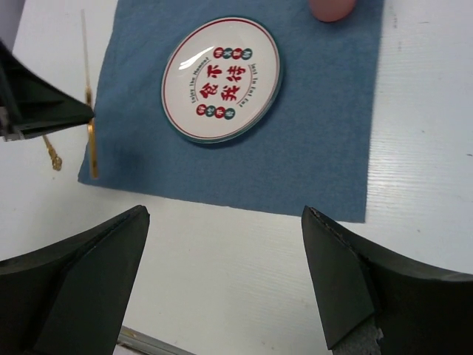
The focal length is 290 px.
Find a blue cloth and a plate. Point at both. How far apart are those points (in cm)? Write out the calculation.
Blue cloth: at (303, 157), depth ≈ 37.8 cm
Plate: at (222, 77), depth ≈ 44.5 cm
Offset in the image plane ≈ 16.8 cm
Depth offset = 44.5 - 37.8 = 6.7 cm
Distance = sqrt(offset in the image plane^2 + depth offset^2) = sqrt(16.8^2 + 6.7^2) = 18.1 cm
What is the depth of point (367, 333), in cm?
7.8
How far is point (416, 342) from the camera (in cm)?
6.2
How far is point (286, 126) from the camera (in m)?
0.394
